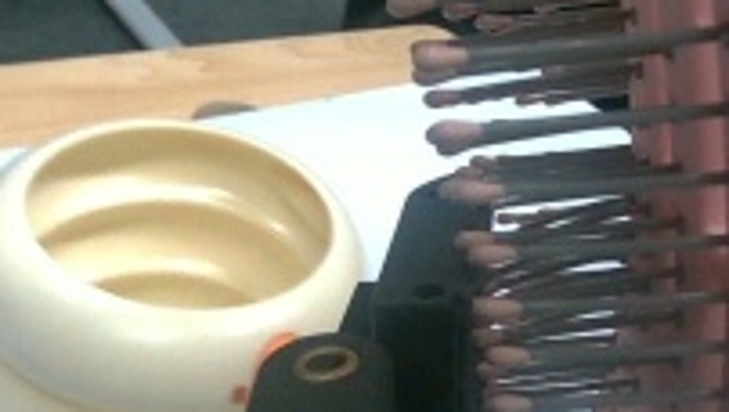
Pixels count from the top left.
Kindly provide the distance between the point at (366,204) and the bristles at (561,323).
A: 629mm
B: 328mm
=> B
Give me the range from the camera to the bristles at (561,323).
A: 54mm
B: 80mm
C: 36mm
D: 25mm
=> B
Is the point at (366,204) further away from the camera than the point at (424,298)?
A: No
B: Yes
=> B
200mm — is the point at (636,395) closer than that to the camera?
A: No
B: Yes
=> B
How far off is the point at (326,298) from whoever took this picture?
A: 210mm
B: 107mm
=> A
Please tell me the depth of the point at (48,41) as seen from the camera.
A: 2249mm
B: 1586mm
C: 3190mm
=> B
